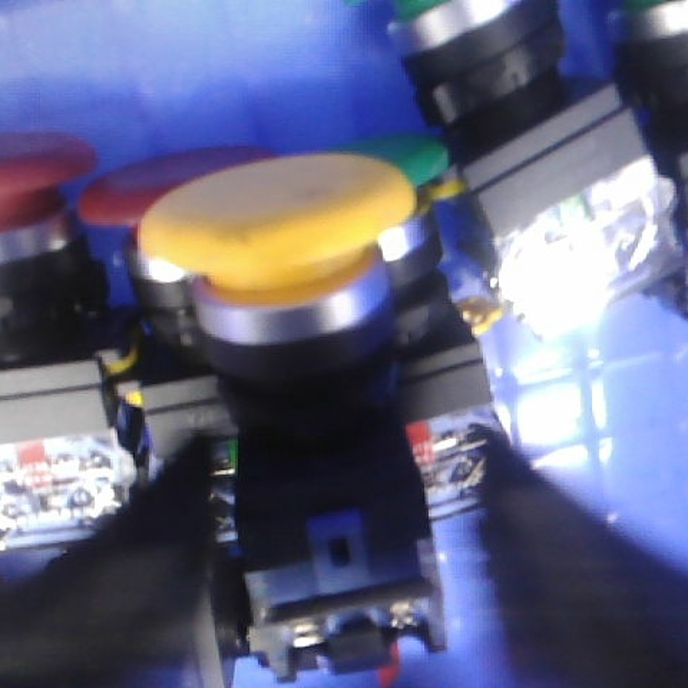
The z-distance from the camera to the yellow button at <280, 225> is 0.086 m.
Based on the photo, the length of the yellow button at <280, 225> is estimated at 0.036 m.
